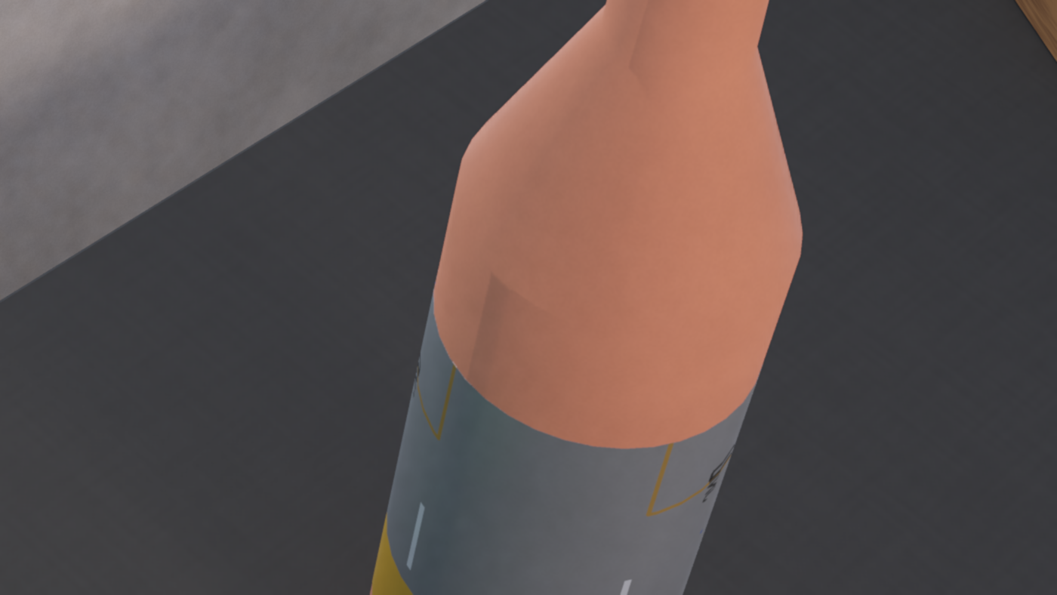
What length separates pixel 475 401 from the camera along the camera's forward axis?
0.618m

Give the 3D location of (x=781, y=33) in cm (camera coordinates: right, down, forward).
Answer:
(8.4, -8.8, 94.1)

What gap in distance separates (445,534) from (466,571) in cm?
1.0

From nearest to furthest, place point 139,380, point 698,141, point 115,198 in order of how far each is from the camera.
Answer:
point 698,141, point 139,380, point 115,198

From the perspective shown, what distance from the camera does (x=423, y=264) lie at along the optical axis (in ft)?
2.769

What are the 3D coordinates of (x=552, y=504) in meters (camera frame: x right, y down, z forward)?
(0.005, 0.046, 0.627)

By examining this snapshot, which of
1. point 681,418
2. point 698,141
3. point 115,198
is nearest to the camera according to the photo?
point 698,141

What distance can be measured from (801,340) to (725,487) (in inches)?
2.57

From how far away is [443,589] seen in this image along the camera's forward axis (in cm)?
66.5

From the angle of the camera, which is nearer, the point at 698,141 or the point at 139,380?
the point at 698,141

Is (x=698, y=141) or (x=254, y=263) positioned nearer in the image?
(x=698, y=141)

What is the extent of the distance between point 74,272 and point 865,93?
273 mm

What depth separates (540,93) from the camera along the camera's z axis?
58.5cm

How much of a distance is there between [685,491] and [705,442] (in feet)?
0.055

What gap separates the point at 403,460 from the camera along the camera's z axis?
0.666m

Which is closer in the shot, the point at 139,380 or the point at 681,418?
the point at 681,418

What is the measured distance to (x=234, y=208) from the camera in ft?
2.777

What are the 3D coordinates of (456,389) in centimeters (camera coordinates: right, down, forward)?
(-1.6, 2.0, 62.2)

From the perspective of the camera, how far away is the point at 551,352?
593 millimetres

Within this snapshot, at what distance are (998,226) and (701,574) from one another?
18.2cm

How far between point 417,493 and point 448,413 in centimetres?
3.5

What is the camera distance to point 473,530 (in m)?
0.644

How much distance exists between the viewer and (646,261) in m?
0.577
